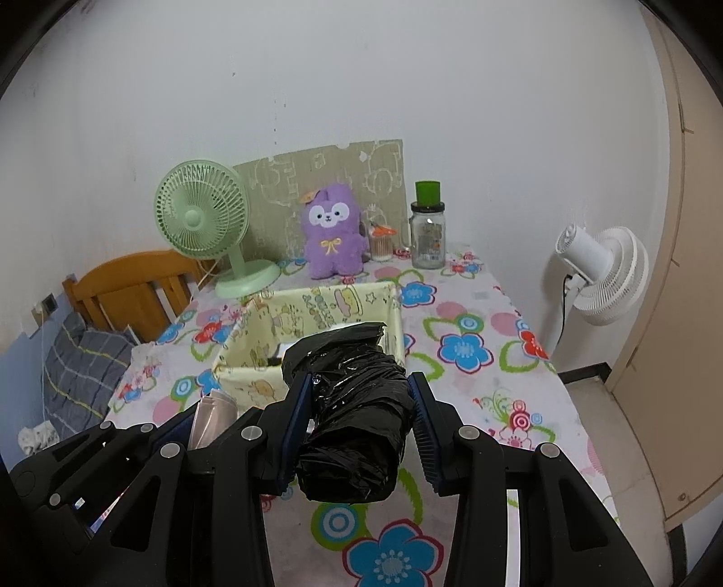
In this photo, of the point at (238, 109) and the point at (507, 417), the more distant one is the point at (238, 109).
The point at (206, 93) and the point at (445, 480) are 83 centimeters apart.
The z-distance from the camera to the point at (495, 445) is 7 centimeters.
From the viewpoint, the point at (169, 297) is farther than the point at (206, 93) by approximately 31 centimeters.
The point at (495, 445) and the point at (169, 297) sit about 98 centimeters from each other.
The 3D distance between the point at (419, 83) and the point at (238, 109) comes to 44 centimeters.
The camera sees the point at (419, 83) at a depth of 47 centimeters.
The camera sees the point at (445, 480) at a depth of 6 centimeters.
